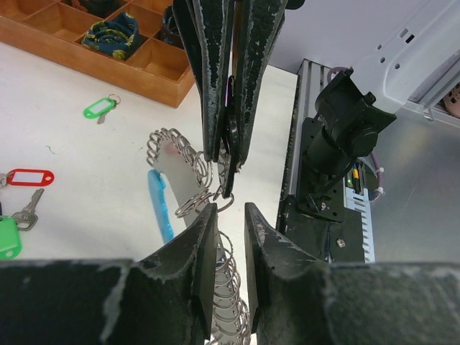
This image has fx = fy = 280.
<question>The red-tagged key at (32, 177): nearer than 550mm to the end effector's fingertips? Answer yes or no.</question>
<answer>yes</answer>
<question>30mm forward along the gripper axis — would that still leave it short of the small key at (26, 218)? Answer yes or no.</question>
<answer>yes</answer>
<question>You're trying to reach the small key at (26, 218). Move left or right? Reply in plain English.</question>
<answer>Looks like left.</answer>
